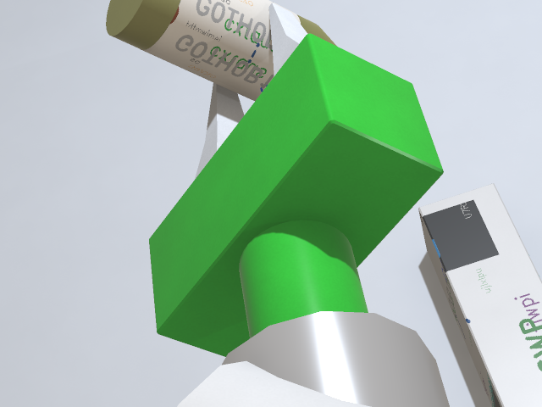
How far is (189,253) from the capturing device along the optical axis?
1.583 ft

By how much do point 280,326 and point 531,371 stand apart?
0.257 m

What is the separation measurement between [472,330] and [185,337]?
0.662 ft

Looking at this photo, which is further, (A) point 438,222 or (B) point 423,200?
(B) point 423,200

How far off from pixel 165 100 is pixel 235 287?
40.1cm

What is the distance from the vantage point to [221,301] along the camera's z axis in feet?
1.560

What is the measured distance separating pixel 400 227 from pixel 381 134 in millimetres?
307

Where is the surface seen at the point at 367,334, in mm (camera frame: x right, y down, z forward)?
(29, 40, 388)

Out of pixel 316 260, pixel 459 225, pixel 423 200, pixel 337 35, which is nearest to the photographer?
pixel 316 260

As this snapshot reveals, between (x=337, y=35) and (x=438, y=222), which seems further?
(x=337, y=35)

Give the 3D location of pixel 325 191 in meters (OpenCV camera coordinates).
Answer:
(0.019, -0.004, 0.445)

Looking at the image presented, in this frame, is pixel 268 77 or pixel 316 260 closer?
pixel 316 260

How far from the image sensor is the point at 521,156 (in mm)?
756

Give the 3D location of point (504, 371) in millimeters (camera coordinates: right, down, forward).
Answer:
(114, 82, 617)

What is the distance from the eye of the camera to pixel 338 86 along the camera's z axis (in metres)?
0.445

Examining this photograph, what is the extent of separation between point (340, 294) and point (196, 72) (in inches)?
6.38

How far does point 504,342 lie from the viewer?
0.627m

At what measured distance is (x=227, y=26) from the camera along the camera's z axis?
1.752 feet

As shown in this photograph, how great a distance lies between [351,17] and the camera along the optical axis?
86.9 cm

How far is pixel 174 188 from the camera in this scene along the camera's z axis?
2.628ft

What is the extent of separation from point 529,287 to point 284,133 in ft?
0.797

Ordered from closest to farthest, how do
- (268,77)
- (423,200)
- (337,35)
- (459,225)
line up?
1. (268,77)
2. (459,225)
3. (423,200)
4. (337,35)

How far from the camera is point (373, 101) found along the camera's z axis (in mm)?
453
